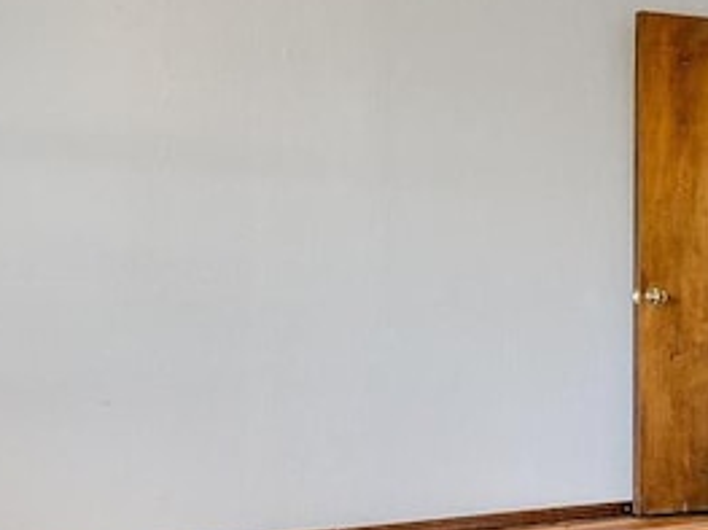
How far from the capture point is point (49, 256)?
9.94 ft

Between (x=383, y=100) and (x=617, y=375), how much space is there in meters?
1.49

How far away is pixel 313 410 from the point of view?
11.4 feet

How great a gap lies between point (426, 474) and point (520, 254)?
36.3 inches

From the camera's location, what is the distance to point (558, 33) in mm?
3904

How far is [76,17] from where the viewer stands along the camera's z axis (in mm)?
3040

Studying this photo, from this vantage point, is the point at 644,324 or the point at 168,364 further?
the point at 644,324

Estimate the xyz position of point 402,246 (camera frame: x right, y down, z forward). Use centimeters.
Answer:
(17, -7, 362)

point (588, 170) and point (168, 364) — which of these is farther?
point (588, 170)

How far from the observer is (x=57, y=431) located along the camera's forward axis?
3.06 meters

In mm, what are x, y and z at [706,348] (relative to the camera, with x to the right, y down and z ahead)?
(1411, 329, 4107)

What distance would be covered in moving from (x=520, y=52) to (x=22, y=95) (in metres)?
1.92

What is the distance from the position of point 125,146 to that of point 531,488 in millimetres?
2057

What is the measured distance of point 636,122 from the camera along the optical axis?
4006 millimetres

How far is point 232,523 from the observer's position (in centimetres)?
335

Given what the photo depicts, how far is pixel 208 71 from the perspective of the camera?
3.26 metres

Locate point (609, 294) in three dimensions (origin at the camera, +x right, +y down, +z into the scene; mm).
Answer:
(1015, 112, 4032)

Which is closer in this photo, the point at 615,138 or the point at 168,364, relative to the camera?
the point at 168,364

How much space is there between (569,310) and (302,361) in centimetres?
116

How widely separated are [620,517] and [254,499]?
1546mm

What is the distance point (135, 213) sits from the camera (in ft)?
10.4
